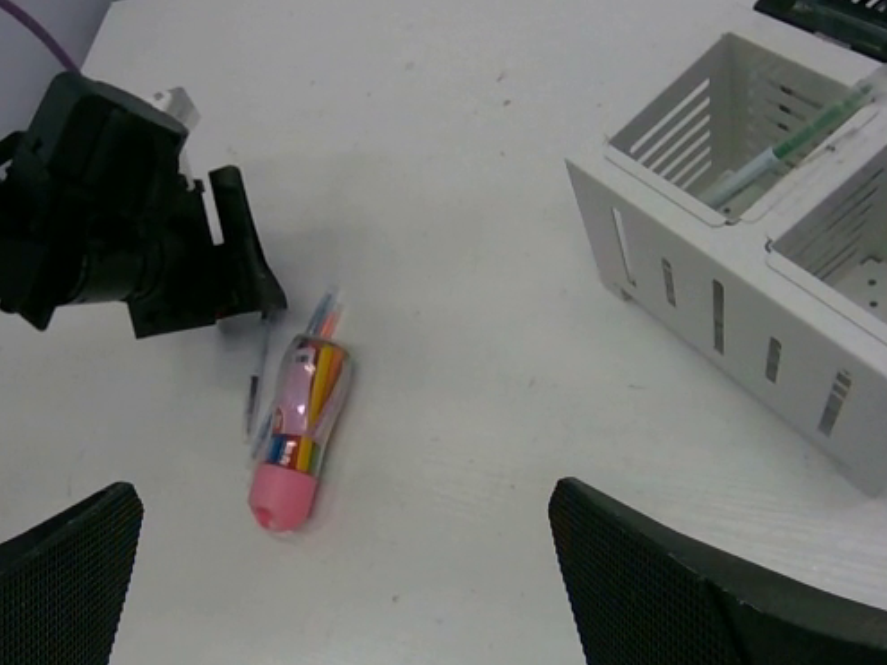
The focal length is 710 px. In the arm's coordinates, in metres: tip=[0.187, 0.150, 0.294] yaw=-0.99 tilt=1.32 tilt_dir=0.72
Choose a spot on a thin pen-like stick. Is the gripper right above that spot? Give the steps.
Thin pen-like stick: pixel (794, 144)
Going straight down, the gripper lands at: (596, 612)
Offset right in the image ~ 0.129 m
Offset up in the image ~ 0.182 m
Image right, in the arm's axes = (cos(yaw), sin(yaw)) = (cos(-0.99), sin(-0.99)) = (0.549, -0.836)
Image up, in the arm's axes = (-sin(yaw), cos(yaw)) = (0.836, 0.549)
Move = offset right * image right + offset up * image up = 0.129 * (0.549, -0.836) + 0.182 * (0.836, 0.549) = (0.223, -0.008) m
New position = tip + move = (0.187, 0.150) + (0.223, -0.008) = (0.410, 0.142) m
Length of the move = sqrt(0.223**2 + (-0.008)**2) = 0.223 m
Lined up (within 0.02 m)? 0.223 >= 0.02, so no
